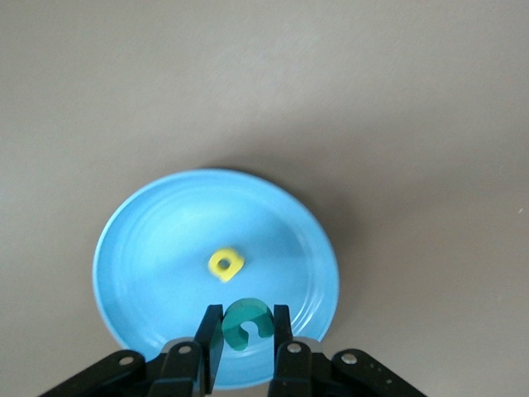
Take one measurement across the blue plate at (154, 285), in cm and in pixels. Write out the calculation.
Real size ≈ 18.9 cm
Edge pixels: (93, 274), (331, 246)
Apparent size = sqrt((331 - 93)^2 + (274 - 246)^2) = 240 px
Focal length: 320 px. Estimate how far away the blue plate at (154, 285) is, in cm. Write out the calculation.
Distance from the camera = focal length * real size / apparent size = 320 * 18.9 / 240 = 25.2 cm
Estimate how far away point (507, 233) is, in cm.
27.0
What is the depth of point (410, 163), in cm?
25.5
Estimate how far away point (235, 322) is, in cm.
14.6
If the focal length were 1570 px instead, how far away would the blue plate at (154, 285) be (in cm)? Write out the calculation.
Distance from the camera = focal length * real size / apparent size = 1570 * 18.9 / 240 = 123.6 cm
